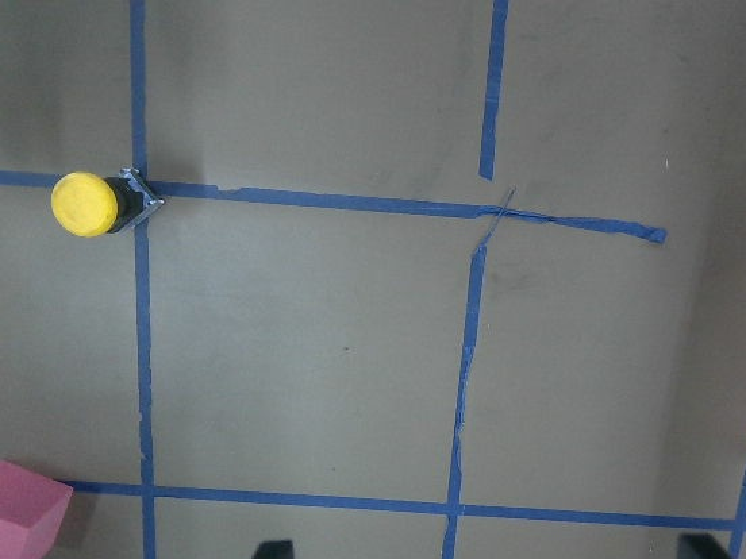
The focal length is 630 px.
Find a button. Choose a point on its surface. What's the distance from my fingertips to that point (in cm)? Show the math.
Where the fingertips would meet: pixel (481, 551), depth: about 16.0 cm
Button: pixel (91, 203), depth: about 37.1 cm
Forward = object depth - fingertip depth = 37.1 - 16.0 = 21.1 cm
Right of the fingertips: about -21.5 cm
Down from the fingertips: about -13.1 cm
Total distance = sqrt(forward^2 + right^2 + down^2) = sqrt(21.1^2 + (-21.5)^2 + (-13.1)^2) = 32.8 cm
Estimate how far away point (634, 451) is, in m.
0.49
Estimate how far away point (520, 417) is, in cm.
48.6
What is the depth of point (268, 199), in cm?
44.4
